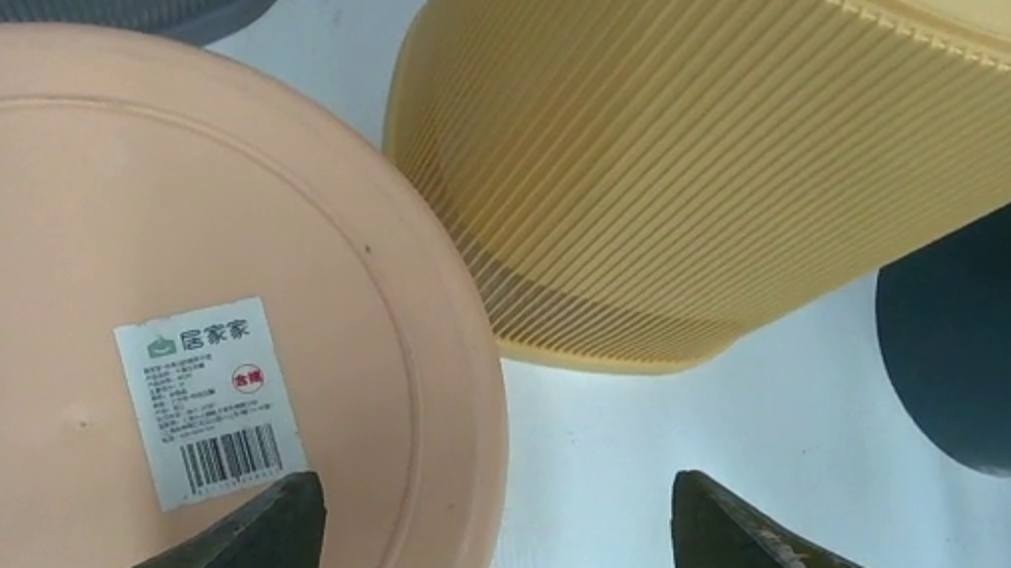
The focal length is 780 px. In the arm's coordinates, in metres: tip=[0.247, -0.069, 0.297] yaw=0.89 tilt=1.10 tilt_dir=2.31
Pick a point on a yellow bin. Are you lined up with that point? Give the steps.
Yellow bin: at (674, 121)
Where the gripper would land, going straight down: (447, 496)
Error right in the image ~ 0.072 m
Error up in the image ~ 0.115 m
Image right, in the arm's axes = (cos(yaw), sin(yaw)) = (cos(0.89), sin(0.89)) = (0.629, 0.777)
Image up, in the arm's axes = (-sin(yaw), cos(yaw)) = (-0.777, 0.629)
Move = error right * image right + error up * image up = 0.072 * (0.629, 0.777) + 0.115 * (-0.777, 0.629) = (-0.044, 0.128) m
New position = tip + move = (0.247, -0.069) + (-0.044, 0.128) = (0.203, 0.059) m
Distance to move = sqrt((-0.044)**2 + 0.128**2) = 0.135 m
Lined up (within 0.02 m)? 0.135 >= 0.02, so no
